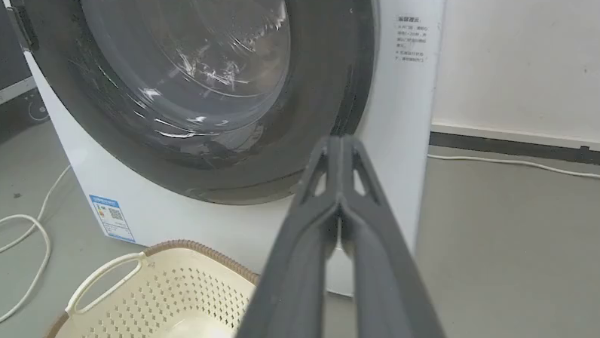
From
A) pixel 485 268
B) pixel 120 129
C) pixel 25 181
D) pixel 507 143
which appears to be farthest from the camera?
pixel 25 181

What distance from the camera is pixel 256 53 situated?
1.533 feet

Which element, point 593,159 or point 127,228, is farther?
point 593,159

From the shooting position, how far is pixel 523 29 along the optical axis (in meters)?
0.75

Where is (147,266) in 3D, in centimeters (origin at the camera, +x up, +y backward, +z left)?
(-14.6, -59.3, 22.9)

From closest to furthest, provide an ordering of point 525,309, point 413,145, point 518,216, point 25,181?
point 413,145
point 525,309
point 518,216
point 25,181

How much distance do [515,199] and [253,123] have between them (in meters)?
0.67

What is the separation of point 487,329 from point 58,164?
1.14 m

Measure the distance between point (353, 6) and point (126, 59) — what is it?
0.38 m

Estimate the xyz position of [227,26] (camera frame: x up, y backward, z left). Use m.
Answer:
(0.183, -0.463, 0.094)

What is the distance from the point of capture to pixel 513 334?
58.6 cm

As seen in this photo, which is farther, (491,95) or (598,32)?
(491,95)

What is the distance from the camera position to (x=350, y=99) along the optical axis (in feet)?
1.18

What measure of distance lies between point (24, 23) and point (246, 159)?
0.34m

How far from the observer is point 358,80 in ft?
1.13

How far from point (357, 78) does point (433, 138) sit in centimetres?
71.2

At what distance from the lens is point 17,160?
1.14 metres

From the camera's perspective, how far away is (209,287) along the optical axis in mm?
615

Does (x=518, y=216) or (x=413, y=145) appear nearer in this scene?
(x=413, y=145)

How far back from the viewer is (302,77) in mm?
377

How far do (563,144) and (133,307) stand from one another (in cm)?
98.0

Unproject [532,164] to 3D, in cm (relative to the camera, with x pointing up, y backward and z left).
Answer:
(1.0, -89.7, -59.4)

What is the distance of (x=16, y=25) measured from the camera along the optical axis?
0.48 meters
